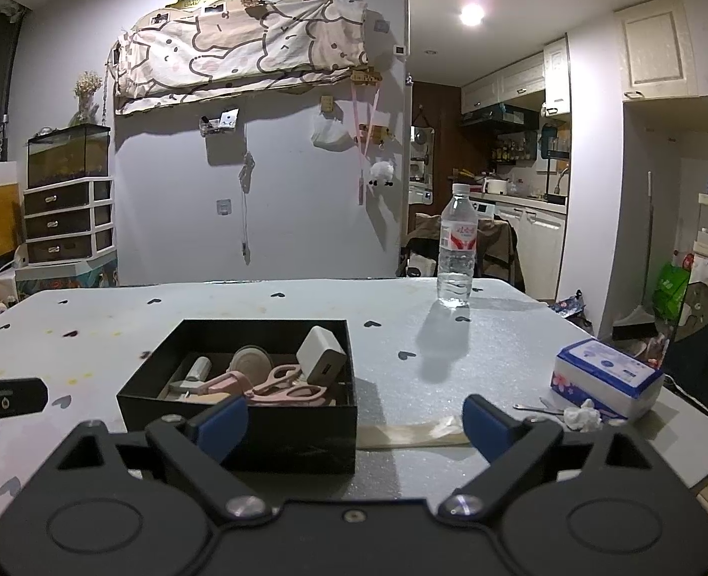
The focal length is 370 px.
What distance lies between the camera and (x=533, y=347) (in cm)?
51.3

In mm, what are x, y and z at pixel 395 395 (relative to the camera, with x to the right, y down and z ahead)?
(45, 118, 398)

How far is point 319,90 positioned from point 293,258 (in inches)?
25.03

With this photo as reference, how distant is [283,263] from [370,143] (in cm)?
54.9

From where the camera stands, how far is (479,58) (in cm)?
231.5

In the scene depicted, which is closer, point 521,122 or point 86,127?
point 86,127

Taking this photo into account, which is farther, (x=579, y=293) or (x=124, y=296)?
(x=579, y=293)

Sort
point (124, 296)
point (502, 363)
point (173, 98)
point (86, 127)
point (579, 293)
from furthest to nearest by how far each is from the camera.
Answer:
point (579, 293) → point (173, 98) → point (86, 127) → point (124, 296) → point (502, 363)

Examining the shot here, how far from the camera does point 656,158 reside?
134.4 cm

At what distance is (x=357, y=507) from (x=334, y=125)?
136.0 cm

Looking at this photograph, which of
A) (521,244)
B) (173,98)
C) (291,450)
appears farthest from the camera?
(521,244)

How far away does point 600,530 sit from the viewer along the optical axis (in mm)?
39

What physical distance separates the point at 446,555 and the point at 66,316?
795 mm

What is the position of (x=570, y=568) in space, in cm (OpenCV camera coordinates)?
(3.0, 3.8, 3.4)

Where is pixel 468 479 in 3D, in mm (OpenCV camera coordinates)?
(94, 157, 268)

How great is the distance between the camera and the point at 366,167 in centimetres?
130.6

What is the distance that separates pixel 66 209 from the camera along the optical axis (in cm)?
99.7

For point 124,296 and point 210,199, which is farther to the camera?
point 210,199

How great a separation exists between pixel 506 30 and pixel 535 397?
228.7 cm

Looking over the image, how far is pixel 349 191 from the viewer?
1340mm

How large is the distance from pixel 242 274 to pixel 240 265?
0.124 ft

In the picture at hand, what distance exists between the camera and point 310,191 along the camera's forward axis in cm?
132.3

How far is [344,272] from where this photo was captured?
55.86 inches
